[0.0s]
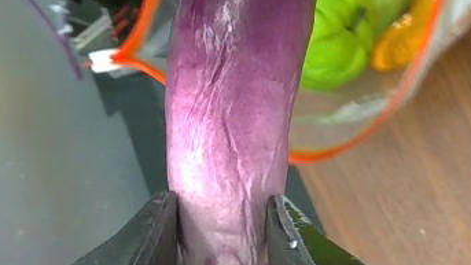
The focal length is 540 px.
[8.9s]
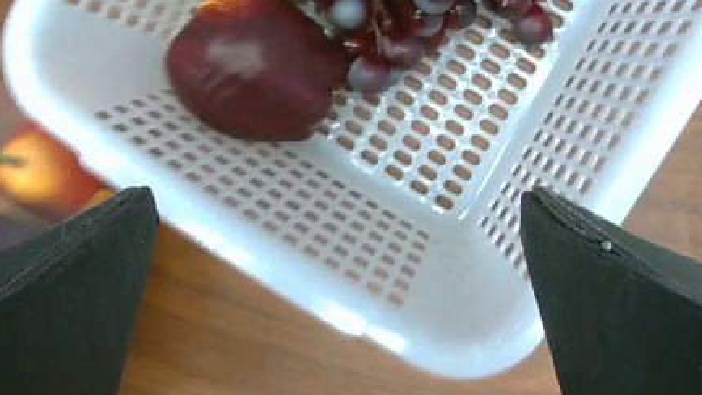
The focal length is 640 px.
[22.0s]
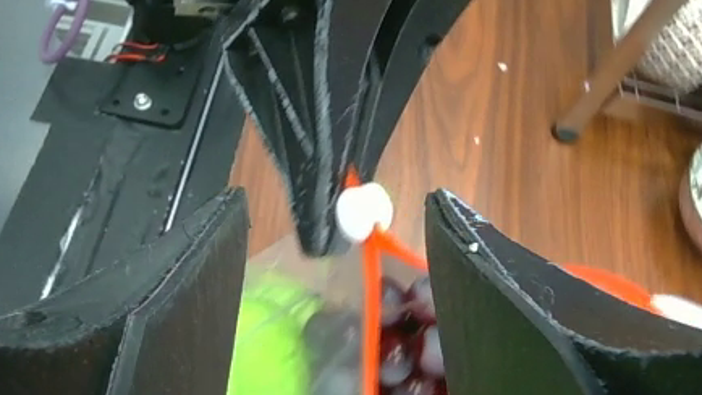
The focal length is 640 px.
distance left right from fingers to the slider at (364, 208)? Right 0.9 centimetres
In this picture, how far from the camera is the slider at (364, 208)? Around 19.3 centimetres
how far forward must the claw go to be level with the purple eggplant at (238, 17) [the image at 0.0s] Around 3.3 centimetres
